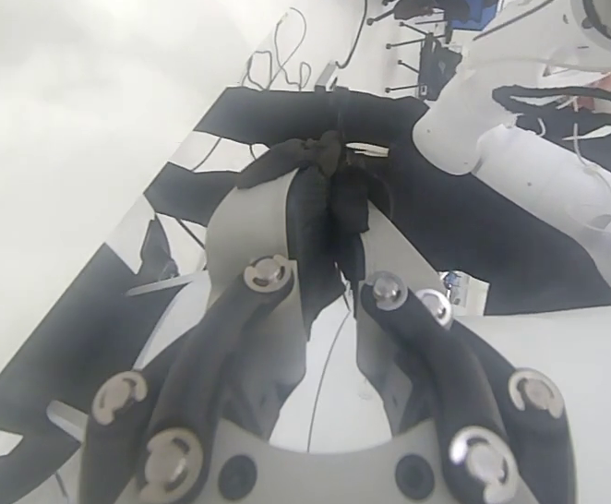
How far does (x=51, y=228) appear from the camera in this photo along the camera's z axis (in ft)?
1.152

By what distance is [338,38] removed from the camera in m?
2.540

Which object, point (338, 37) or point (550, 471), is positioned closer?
point (550, 471)

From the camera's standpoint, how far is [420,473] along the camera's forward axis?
0.066 m

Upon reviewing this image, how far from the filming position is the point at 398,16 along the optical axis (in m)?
3.159

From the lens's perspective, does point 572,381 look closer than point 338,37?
Yes

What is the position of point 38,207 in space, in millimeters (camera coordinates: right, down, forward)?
(-206, -41, 336)

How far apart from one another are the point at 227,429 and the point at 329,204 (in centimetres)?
7.0

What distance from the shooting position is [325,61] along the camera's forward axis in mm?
2462

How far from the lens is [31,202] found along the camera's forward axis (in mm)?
330

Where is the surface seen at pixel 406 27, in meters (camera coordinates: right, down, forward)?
(1.035, -2.308, 3.764)

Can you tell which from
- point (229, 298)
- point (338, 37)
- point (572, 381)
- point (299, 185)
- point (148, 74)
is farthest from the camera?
point (338, 37)

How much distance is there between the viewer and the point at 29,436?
73.3 cm

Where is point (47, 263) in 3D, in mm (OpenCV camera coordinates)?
(-207, 3, 359)

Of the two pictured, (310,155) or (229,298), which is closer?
(229,298)

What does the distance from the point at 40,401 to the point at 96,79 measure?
54.3 cm

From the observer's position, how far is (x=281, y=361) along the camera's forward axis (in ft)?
0.314

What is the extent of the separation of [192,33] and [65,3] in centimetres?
15.1

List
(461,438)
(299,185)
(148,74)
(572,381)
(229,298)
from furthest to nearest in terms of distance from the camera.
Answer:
(148,74) > (572,381) > (299,185) > (229,298) > (461,438)

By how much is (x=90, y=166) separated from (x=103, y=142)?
0.079 feet

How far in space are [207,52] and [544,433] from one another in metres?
0.495

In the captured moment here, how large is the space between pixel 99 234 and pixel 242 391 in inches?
14.24

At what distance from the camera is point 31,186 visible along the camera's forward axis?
32.6cm
